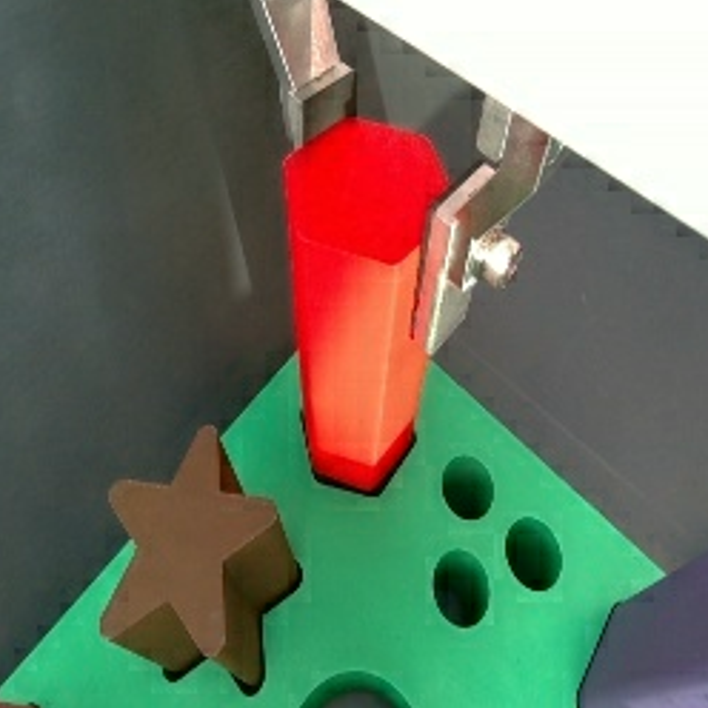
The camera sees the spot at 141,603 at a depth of thirteen centimetres.
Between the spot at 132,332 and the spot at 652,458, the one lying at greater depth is the spot at 652,458.
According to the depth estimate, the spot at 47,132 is nineteen centimetres from the camera.
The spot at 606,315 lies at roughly twenty-nine centimetres from the camera.
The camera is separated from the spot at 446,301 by twelve centimetres.
